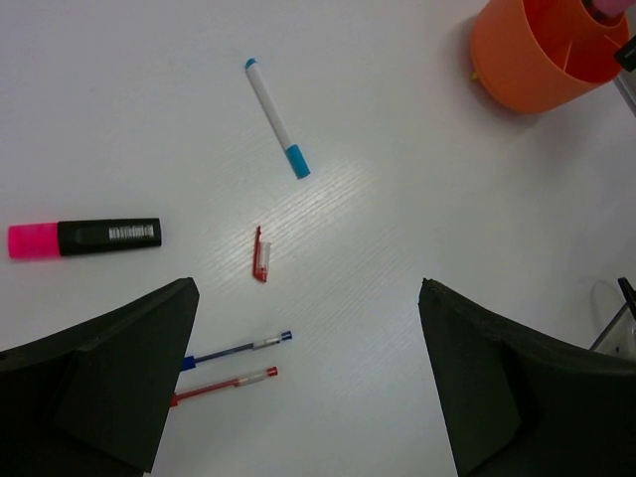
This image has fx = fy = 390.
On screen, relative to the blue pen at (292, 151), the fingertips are lower.
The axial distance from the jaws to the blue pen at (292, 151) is 21.9 cm.
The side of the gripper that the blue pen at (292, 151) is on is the left.
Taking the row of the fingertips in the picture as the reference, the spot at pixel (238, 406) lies below it.
